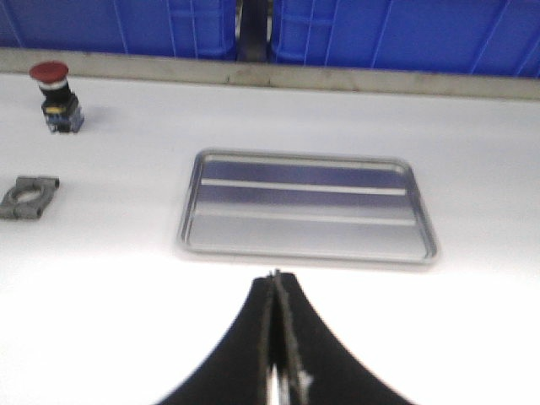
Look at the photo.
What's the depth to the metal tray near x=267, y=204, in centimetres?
around 41.4 centimetres
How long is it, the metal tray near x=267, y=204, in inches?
around 9.3 inches
